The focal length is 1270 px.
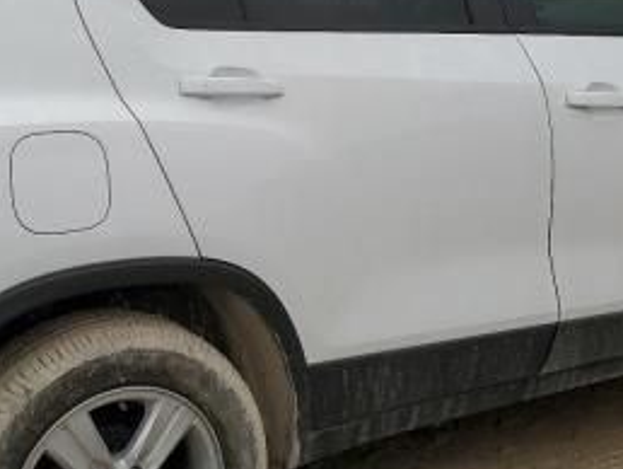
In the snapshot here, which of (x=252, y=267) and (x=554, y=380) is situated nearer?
(x=252, y=267)

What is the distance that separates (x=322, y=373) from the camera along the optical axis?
2905 mm

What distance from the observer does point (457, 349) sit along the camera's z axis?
310 cm

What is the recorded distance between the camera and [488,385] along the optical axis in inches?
127

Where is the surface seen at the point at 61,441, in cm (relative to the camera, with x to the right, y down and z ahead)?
(-50, 41, 257)

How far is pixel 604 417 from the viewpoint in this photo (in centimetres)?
404

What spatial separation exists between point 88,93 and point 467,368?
120 cm

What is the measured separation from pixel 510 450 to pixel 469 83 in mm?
1311

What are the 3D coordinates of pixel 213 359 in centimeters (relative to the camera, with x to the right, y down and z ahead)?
(-21, 27, 272)

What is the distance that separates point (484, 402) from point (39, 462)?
119 cm

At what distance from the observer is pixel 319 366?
2891 millimetres

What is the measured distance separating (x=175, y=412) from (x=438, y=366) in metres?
0.72

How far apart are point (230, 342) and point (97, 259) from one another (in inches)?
20.5

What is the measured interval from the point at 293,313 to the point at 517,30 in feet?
3.08

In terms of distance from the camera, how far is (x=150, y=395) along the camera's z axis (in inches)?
104

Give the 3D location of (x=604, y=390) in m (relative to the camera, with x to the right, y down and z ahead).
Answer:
(0.98, 0.52, 4.26)

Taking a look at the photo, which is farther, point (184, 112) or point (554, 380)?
point (554, 380)

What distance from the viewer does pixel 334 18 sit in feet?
9.42

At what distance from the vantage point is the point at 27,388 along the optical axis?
249cm

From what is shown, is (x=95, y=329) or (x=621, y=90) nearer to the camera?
(x=95, y=329)

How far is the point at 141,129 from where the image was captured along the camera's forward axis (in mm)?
2546
